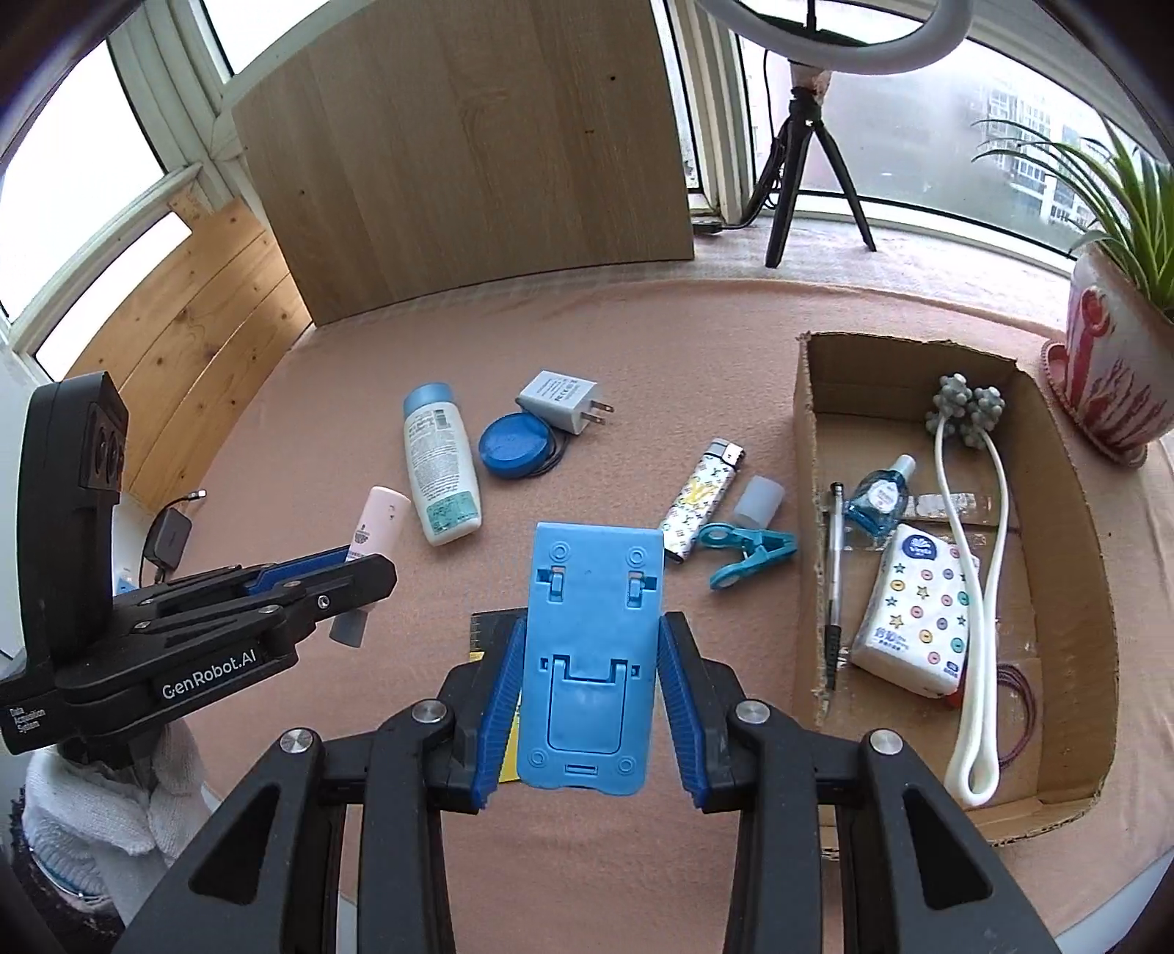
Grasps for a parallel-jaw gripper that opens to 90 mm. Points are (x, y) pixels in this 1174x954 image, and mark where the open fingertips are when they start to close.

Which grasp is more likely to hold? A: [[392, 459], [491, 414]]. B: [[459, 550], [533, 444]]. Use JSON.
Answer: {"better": "A", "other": "slips"}

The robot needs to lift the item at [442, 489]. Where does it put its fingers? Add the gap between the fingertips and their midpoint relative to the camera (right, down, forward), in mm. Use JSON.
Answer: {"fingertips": [[399, 481], [488, 431]], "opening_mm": 77, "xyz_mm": [-107, -39, 320]}

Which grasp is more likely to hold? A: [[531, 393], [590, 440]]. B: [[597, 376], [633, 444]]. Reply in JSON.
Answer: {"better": "A", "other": "slips"}

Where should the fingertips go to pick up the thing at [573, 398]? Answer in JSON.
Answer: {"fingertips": [[510, 401], [599, 446]]}

